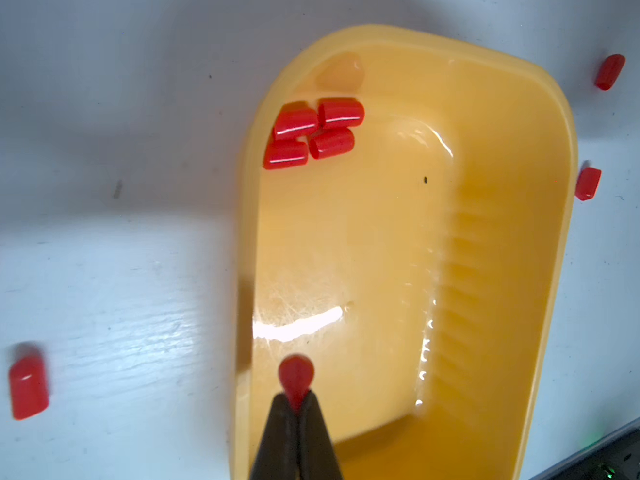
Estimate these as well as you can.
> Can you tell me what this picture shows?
A gripper holds a small red piece over a yellow tray with four similar red pieces inside, while a few more lie on the pale surface around it.
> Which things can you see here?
Yellow tray, small red cylinders, dark gripper, white surface
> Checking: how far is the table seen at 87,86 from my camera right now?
around 0.121 m
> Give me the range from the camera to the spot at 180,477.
around 0.178 m
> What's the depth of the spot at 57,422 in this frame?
around 0.145 m
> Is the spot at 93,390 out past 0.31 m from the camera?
no
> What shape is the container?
It is a rectangle with rounded corners.
